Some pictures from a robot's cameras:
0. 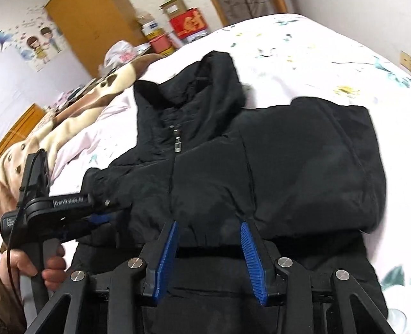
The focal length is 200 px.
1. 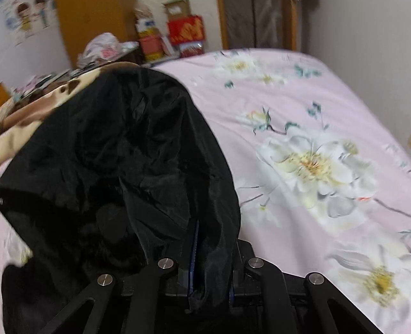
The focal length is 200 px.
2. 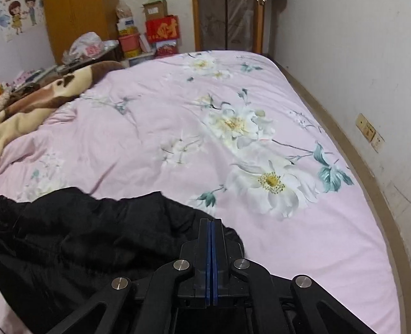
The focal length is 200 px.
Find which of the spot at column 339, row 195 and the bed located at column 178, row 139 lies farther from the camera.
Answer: bed located at column 178, row 139
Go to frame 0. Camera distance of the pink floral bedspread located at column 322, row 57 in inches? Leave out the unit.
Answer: 12.9
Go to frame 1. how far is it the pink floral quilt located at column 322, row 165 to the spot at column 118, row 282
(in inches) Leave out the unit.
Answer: 11.7
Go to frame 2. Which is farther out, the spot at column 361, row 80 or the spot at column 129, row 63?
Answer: spot at column 129, row 63
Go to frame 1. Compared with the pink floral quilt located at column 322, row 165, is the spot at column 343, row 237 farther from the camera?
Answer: no
